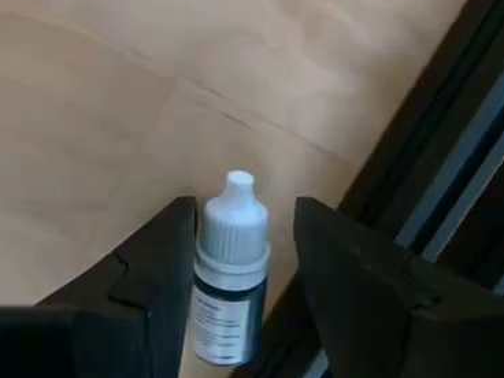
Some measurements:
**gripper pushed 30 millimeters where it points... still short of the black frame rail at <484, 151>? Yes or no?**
no

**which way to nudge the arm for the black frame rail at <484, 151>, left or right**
From what I can see, right.

